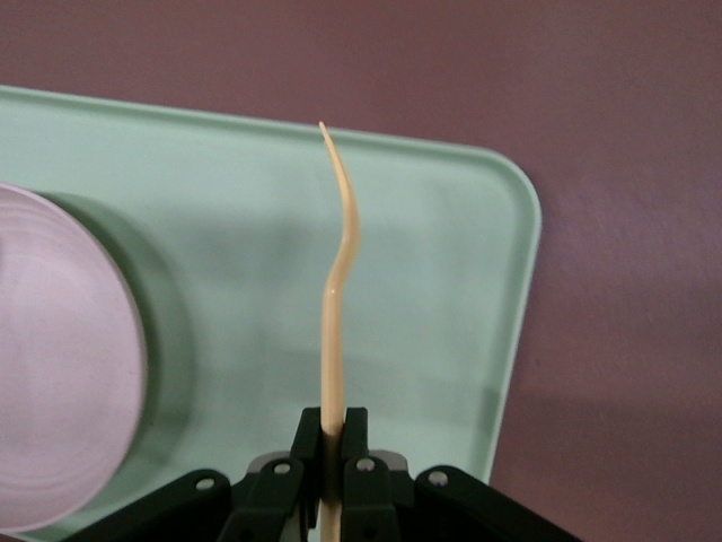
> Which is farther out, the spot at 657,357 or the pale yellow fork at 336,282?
The spot at 657,357
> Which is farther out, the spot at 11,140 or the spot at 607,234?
The spot at 11,140
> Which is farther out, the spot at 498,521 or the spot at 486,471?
The spot at 486,471
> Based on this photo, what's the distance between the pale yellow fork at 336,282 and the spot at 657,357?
About 6.6 in
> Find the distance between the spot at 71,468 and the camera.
About 10.2 in
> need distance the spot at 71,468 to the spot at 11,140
About 7.8 in
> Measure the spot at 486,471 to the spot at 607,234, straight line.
About 5.2 in
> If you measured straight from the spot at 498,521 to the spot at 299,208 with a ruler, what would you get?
About 6.9 in
